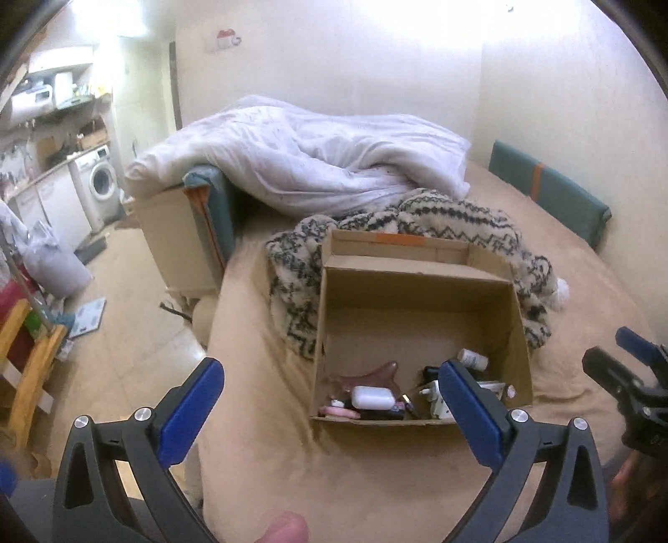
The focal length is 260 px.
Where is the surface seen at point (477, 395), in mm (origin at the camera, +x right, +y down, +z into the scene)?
(53, 40, 76)

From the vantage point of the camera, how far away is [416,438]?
0.944ft

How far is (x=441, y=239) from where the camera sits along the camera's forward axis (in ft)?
1.606

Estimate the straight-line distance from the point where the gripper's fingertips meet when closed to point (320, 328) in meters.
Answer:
0.157

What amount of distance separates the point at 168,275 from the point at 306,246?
0.753 m

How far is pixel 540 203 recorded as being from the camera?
39.30 inches

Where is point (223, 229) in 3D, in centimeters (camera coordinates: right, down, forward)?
(-25.3, -12.8, 55.9)

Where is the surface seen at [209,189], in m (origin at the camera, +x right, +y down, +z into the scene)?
(-0.257, -0.201, 0.476)

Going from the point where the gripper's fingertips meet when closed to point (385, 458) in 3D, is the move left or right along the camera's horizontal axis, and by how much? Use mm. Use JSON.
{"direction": "right", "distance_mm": 70}

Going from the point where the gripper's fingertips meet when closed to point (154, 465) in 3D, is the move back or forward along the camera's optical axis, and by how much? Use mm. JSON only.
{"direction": "back", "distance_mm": 88}

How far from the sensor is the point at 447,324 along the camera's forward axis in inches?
15.57

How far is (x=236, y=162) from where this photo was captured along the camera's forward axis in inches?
19.36

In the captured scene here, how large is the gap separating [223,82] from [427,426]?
6.255ft

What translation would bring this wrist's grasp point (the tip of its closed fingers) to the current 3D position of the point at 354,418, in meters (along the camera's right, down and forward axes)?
(0.030, 0.137, 0.166)

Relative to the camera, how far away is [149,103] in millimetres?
2071

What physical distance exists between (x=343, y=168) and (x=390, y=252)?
1.395 ft

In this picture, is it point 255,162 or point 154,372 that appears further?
point 154,372

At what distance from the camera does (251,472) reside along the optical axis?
0.250m

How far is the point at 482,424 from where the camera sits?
0.066m

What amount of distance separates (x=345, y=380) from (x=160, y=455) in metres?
0.320

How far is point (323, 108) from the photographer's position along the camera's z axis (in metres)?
1.376

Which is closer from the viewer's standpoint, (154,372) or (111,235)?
(154,372)

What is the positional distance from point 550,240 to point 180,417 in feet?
3.668

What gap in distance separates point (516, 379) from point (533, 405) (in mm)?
104

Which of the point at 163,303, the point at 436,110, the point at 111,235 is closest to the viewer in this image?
the point at 163,303

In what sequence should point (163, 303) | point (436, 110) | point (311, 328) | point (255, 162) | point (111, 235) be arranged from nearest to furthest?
point (311, 328), point (255, 162), point (163, 303), point (436, 110), point (111, 235)

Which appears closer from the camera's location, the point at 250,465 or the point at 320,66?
the point at 250,465
